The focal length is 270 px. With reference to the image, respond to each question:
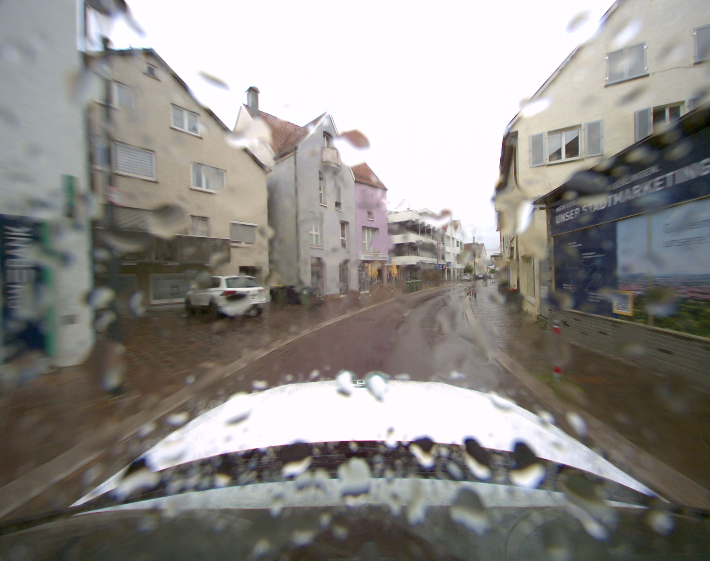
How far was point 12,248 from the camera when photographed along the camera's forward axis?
13.3 feet

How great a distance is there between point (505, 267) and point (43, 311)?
26.6m

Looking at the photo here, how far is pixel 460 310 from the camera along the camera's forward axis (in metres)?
12.3

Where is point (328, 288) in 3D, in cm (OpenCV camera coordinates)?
(-218, 61, 1803)

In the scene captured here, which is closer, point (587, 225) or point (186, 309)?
point (587, 225)

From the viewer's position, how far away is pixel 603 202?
5088mm

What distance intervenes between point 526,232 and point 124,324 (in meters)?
12.0

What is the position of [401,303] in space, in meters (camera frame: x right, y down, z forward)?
(2.40, 1.42, 15.44)

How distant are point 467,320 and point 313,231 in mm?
11350

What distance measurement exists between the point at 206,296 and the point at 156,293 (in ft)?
15.0

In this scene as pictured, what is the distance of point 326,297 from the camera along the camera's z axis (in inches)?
710

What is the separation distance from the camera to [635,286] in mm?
4497

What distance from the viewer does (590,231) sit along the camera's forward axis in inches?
217

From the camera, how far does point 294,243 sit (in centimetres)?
1623

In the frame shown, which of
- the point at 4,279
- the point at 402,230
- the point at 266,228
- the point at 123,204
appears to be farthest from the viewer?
the point at 402,230

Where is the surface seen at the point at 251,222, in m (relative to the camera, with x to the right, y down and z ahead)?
(-6.48, -3.35, 15.88)

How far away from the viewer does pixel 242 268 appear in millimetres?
16426

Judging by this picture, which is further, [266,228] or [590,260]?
[266,228]

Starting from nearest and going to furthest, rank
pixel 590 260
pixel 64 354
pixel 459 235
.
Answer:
pixel 64 354
pixel 590 260
pixel 459 235

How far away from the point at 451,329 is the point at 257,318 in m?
6.85

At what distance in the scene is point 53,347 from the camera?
432 cm

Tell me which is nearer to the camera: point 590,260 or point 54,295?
point 54,295

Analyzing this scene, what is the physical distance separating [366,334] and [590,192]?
588 cm
